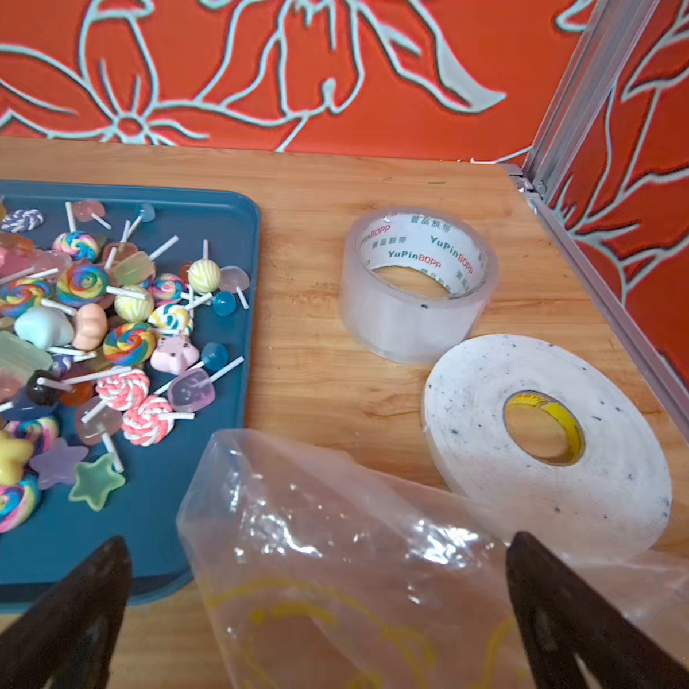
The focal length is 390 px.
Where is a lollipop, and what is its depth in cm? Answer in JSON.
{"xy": [131, 340], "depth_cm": 20.5}
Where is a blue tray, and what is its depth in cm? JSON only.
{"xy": [35, 553], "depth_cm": 15.7}
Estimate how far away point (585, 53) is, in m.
0.384
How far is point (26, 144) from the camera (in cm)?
38.0
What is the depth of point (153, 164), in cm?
36.8
